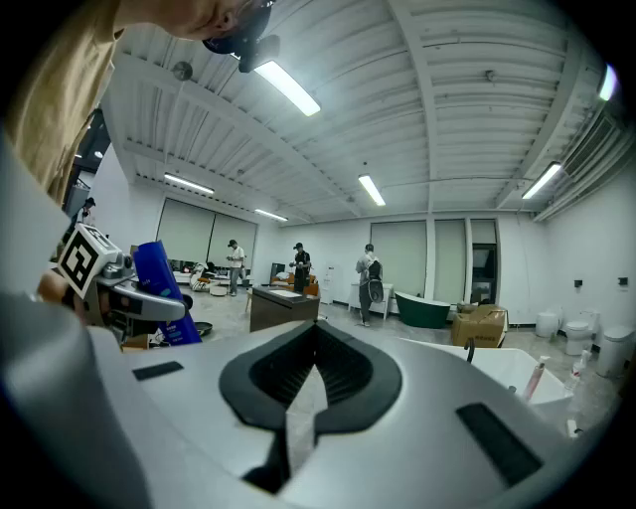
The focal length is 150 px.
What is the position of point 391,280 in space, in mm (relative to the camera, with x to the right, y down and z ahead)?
(1945, 819, 3742)

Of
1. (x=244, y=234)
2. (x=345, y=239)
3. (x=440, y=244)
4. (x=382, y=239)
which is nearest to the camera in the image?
(x=440, y=244)

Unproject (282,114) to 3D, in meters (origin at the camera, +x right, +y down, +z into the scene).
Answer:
(-0.438, -1.666, 1.446)

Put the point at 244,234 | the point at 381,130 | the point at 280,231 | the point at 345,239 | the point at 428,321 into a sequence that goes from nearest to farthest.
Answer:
the point at 381,130 < the point at 428,321 < the point at 345,239 < the point at 244,234 < the point at 280,231

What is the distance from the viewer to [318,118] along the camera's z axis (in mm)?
1484

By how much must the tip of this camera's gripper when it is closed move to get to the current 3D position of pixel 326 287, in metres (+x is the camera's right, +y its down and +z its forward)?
(0.251, 1.076, 4.317)

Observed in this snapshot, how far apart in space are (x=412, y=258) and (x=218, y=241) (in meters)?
6.230

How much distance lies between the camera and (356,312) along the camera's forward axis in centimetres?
365.1

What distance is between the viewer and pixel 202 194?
393.4 centimetres

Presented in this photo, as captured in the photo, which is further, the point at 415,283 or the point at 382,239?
the point at 382,239

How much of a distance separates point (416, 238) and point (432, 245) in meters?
0.452

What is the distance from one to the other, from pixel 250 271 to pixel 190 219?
2.958 meters

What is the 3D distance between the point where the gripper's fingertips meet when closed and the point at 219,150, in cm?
316.5

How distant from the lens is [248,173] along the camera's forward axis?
280.0 cm

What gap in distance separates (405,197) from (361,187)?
112.0 centimetres

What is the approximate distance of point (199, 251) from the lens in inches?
172.65

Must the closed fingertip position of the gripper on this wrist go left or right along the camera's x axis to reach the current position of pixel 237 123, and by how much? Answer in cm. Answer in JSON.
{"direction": "left", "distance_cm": 97.4}

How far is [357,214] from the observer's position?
13.202 ft

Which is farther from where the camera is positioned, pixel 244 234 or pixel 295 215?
pixel 244 234

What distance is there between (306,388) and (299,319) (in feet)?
2.236

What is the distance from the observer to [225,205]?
4756mm

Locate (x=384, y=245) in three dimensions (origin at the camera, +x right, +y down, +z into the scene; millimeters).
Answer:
(1836, -146, 3988)

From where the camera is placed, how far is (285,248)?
616.3 centimetres

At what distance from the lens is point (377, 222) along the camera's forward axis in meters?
4.162

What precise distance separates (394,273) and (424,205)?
193.2cm

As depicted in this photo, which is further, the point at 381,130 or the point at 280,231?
the point at 280,231

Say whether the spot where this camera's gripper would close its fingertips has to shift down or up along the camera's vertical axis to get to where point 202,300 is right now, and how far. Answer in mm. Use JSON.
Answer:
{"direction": "down", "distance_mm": 1134}
